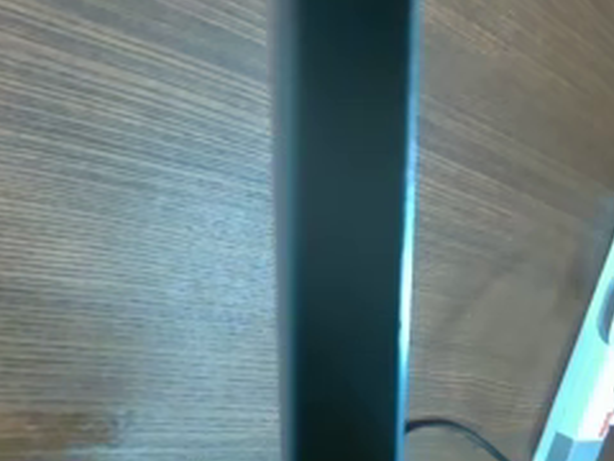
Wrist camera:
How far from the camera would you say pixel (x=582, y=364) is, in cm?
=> Maybe 56.3cm.
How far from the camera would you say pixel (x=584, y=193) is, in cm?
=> Maybe 52.4cm.
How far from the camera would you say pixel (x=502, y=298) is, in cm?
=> Maybe 49.4cm.
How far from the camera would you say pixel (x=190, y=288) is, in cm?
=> Maybe 34.3cm.
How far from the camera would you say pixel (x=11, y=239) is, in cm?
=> Maybe 28.9cm.
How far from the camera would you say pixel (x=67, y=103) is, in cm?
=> Maybe 28.8cm.
